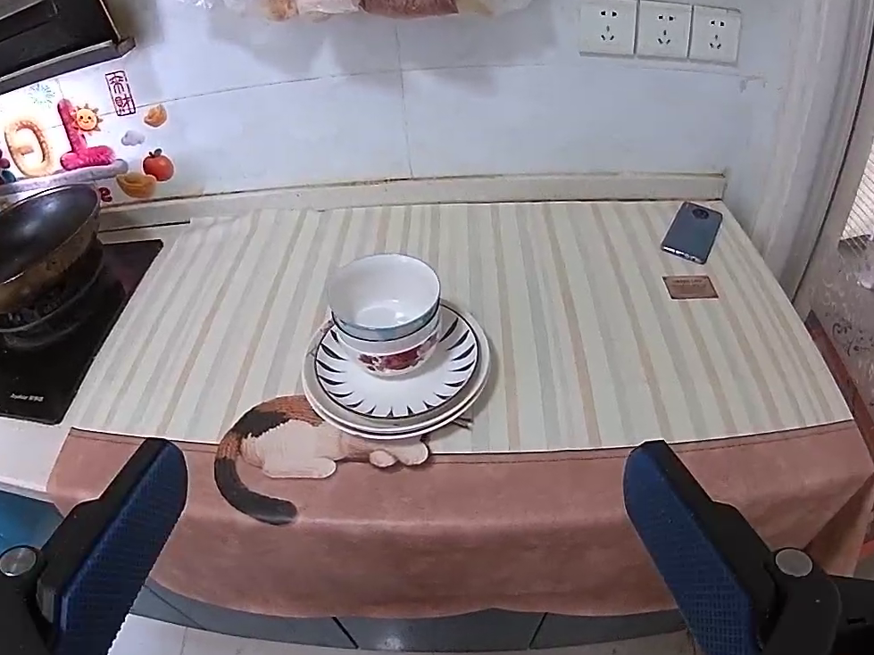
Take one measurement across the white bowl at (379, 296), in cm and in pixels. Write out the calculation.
Actual size ≈ 11.6 cm
Edge pixels: (327, 297), (439, 297)
Size in pixels = 439 − 327 = 112 px
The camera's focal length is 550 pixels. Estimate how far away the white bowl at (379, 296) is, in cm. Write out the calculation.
Depth = focal length × actual size / size in pixels = 550 × 11.6 / 112 = 57.0 cm
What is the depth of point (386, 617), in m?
0.614
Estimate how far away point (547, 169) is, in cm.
86.9
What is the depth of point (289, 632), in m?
0.903
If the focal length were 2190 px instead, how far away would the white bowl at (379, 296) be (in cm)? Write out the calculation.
Depth = focal length × actual size / size in pixels = 2190 × 11.6 / 112 = 226.8 cm
